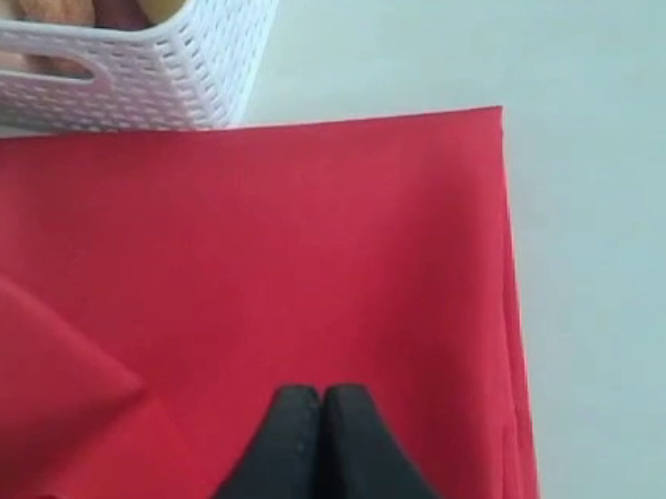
In this image, the depth of the point at (566, 202) is roughly 11.9 inches.
In terms of distance to the camera, between the point at (482, 268) and the point at (317, 7) the larger belongs to the point at (317, 7).
The depth of the point at (111, 68) is 10.8 inches.
The distance from the camera to the point at (115, 13) is 13.0 inches.
The point at (336, 252) appears at a camera distance of 11.6 inches.
distance from the point at (317, 7) to the point at (115, 13) is roughly 3.5 inches
The camera's distance to the point at (375, 82) comes out to 13.2 inches.
